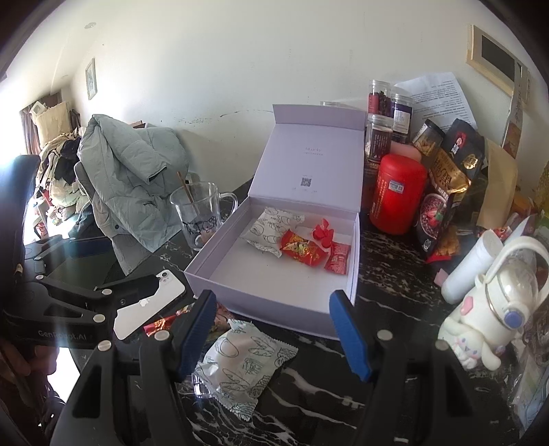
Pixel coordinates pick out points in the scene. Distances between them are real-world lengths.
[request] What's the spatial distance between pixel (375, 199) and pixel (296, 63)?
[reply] Approximately 46.0 centimetres.
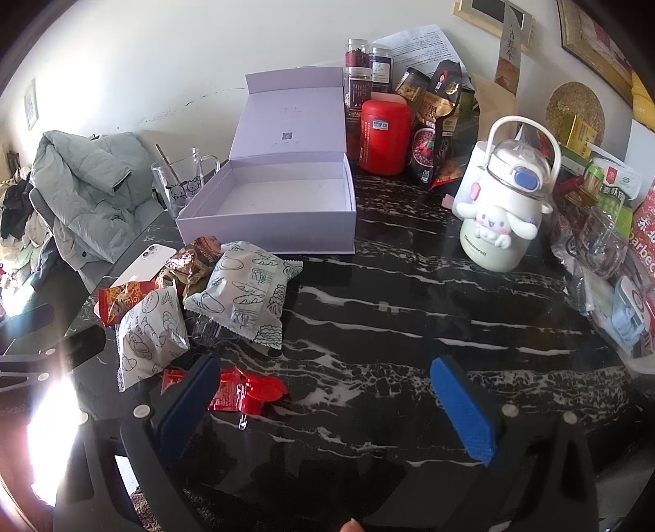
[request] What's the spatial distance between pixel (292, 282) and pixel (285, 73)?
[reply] Approximately 49.6 centimetres.
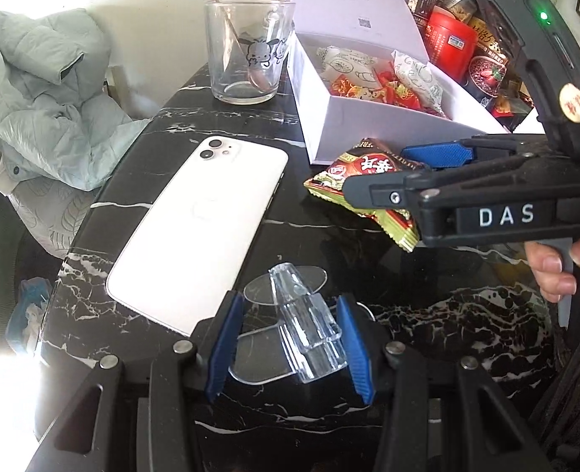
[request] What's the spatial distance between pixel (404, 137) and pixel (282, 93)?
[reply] Approximately 15.4 centimetres.
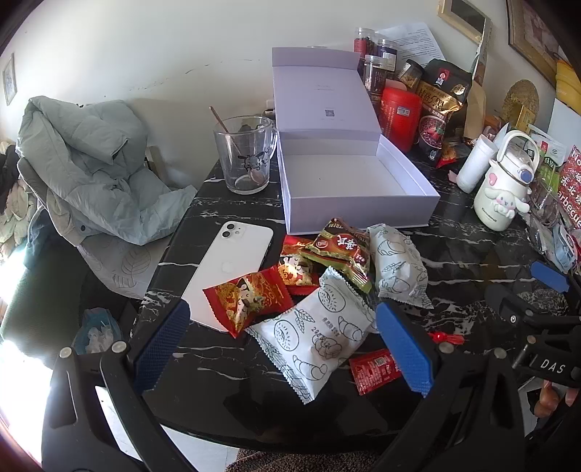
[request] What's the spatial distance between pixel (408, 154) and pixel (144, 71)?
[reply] Approximately 90.5 centimetres.
